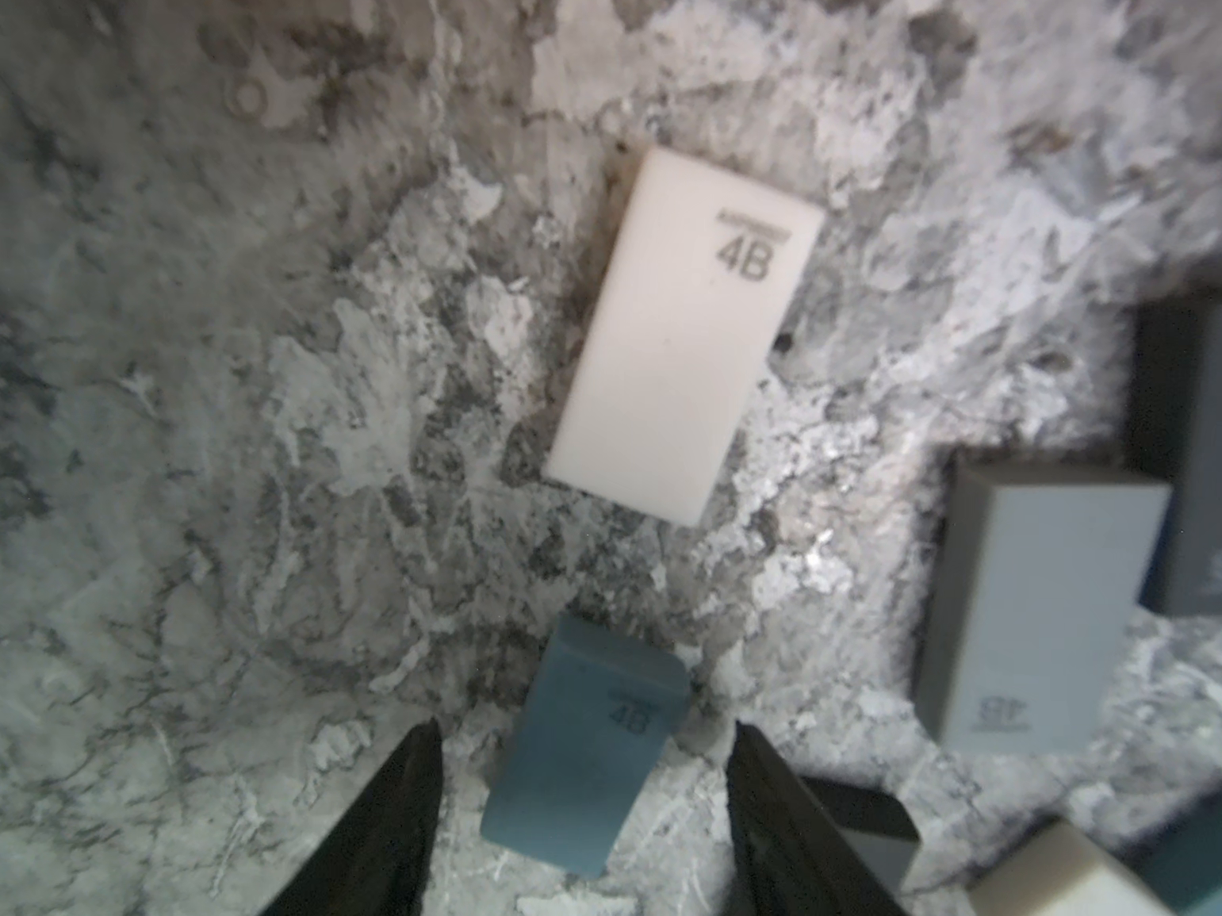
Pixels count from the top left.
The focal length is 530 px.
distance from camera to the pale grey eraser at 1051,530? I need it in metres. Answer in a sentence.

Looking through the camera, the pale grey eraser at 1051,530 is about 0.076 metres away.

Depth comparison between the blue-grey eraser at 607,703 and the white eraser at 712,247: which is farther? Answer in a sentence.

Between the blue-grey eraser at 607,703 and the white eraser at 712,247, the object deeper in the scene is the blue-grey eraser.

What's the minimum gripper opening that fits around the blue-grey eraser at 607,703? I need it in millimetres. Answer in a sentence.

For the blue-grey eraser at 607,703, the width is 24 millimetres.

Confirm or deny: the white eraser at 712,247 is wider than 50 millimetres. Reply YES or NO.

NO

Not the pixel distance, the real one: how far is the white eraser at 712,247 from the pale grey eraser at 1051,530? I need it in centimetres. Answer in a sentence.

The 3D distance between the white eraser at 712,247 and the pale grey eraser at 1051,530 comes to 6.2 centimetres.

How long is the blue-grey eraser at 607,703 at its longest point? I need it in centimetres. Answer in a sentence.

The longest measurement of the blue-grey eraser at 607,703 is around 4.4 centimetres.

